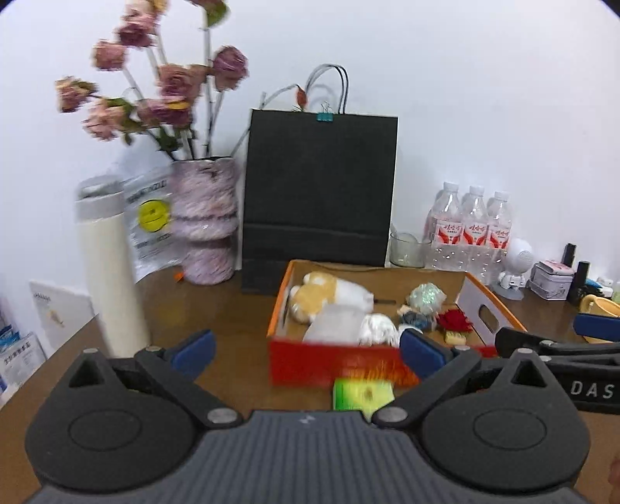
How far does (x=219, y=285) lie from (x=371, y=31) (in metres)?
0.61

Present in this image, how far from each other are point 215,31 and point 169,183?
1.175ft

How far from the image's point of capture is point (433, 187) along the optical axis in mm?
554

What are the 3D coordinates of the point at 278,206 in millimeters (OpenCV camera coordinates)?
(-51, -91, 483)

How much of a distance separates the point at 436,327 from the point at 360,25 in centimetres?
59.7

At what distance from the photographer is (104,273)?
0.887ft

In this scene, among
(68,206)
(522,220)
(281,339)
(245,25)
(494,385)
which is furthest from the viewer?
(68,206)

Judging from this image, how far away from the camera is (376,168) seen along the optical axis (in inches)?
17.53

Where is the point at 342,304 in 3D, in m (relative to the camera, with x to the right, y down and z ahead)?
(0.049, 0.064, 0.410)

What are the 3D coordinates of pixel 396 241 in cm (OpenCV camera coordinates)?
(18.1, -3.8, 57.9)

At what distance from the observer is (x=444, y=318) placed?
41.6cm

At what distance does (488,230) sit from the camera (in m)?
0.52

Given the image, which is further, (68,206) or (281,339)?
(68,206)

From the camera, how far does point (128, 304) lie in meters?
0.30

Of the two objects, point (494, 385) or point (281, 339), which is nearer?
point (494, 385)

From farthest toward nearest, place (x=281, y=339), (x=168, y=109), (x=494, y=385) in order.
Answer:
(x=168, y=109) → (x=281, y=339) → (x=494, y=385)

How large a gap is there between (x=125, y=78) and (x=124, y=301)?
56.8 cm

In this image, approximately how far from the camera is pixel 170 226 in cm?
56.4

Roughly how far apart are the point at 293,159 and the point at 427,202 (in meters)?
0.30

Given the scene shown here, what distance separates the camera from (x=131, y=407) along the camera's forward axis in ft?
0.18

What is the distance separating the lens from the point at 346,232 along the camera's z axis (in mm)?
486

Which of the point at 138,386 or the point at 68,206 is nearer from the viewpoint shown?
the point at 138,386

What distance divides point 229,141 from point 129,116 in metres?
0.22
